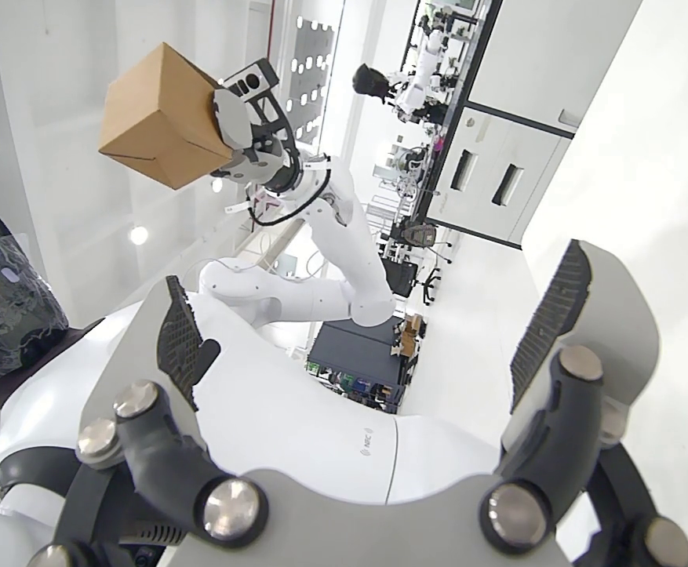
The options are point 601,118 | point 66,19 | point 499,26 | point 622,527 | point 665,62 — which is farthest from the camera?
point 66,19

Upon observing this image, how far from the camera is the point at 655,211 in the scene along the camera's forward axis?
40.1 centimetres

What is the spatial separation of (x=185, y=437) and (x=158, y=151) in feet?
1.051

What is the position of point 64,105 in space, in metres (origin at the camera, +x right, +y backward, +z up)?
(-2.616, -3.493, 1.651)

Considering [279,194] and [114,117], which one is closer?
[114,117]

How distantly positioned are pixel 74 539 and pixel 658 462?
1.412ft

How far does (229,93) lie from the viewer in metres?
0.363

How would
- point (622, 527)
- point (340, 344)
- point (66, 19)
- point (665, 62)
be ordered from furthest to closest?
point (340, 344) → point (66, 19) → point (665, 62) → point (622, 527)

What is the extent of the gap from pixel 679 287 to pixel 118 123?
54.6 centimetres

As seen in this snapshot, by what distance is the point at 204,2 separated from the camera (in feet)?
14.609

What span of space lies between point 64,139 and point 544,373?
4658 millimetres

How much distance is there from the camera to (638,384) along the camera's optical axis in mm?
74

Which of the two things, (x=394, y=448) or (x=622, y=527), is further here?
(x=394, y=448)

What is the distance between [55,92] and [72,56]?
36.9 cm

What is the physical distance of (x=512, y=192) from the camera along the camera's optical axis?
3.572ft

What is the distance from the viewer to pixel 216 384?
459 millimetres

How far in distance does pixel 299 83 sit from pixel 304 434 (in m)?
6.960

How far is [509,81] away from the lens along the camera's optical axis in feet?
2.930

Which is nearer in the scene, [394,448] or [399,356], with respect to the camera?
[394,448]

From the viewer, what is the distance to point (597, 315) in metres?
0.076

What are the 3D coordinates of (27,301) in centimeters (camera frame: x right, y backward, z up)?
(-38.9, -48.3, -2.2)

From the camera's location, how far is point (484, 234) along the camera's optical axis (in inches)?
47.98

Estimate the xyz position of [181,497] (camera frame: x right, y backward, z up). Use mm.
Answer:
(-28, -68, -36)
